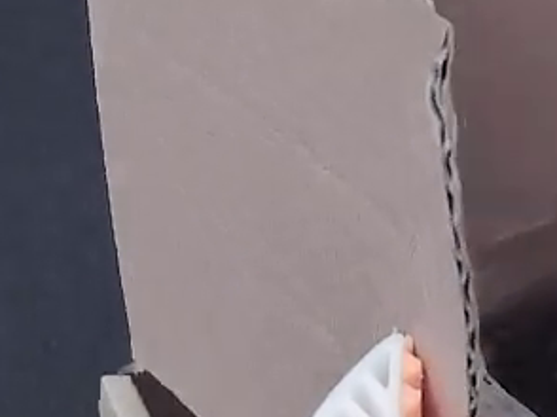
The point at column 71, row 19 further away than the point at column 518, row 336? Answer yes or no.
Yes.
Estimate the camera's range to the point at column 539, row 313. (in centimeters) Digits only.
28.0
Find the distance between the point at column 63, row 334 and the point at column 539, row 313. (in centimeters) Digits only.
13.1
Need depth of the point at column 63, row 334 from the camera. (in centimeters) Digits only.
27.9
